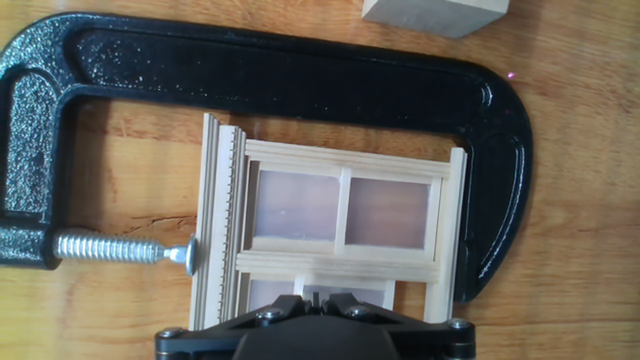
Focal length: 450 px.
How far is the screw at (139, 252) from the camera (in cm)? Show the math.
Real span ≈ 7.1 cm
Endpoints: (54, 246), (194, 256)
Span in pixels = √((194 - 54)² + (256 - 246)²) = 140 px
Distance = focal length · real span / span in pixels = 450 · 7.1 / 140 = 22.8 cm
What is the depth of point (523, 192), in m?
0.270
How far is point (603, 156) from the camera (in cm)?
29.3
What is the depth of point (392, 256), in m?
0.269
